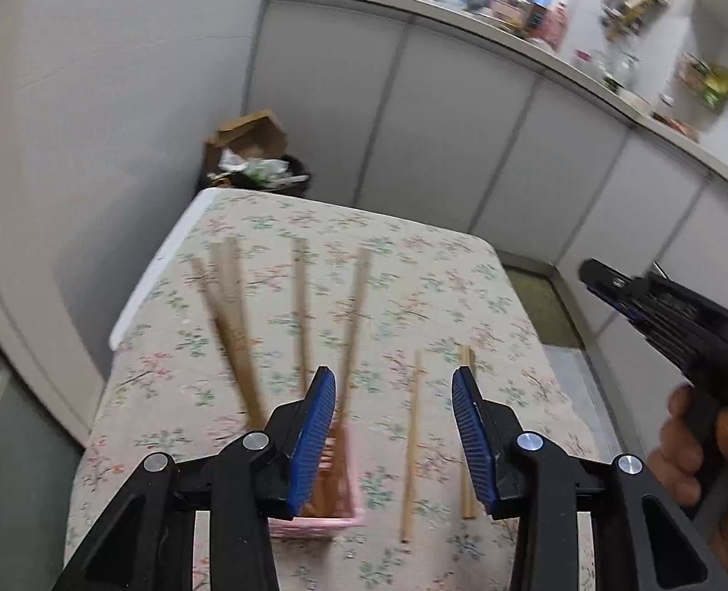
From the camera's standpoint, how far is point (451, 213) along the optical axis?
1.084m

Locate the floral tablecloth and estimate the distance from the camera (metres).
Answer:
[430, 284], 0.539 metres

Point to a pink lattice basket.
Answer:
(335, 514)

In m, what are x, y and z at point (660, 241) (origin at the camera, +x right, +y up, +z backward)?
(0.824, 0.152, -0.689)

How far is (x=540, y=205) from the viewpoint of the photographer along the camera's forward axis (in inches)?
40.88

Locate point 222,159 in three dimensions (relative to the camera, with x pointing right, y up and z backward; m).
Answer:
(-0.340, 0.316, -0.719)

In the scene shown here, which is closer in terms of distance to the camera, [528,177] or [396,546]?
[396,546]

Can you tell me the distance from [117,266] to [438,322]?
532 mm

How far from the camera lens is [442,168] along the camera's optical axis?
38.61 inches

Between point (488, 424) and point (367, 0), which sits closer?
point (488, 424)

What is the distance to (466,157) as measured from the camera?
3.115ft

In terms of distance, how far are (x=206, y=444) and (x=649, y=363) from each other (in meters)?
0.999

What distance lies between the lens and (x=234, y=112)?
0.815 meters

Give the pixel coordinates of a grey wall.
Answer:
[90, 123]

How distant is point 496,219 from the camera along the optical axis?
1092mm

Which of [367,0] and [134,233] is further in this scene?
[367,0]

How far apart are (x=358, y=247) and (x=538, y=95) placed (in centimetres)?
75.5

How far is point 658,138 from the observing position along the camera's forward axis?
2.232ft

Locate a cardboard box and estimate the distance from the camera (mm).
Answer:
(261,137), 800 mm

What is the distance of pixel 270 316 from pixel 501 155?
872 mm

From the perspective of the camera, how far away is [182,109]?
53.7cm
